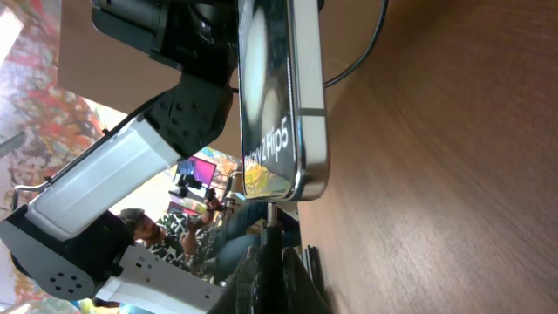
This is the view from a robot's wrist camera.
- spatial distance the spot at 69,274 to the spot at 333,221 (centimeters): 45.4
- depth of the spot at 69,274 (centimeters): 31.4
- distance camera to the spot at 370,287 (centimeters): 42.4
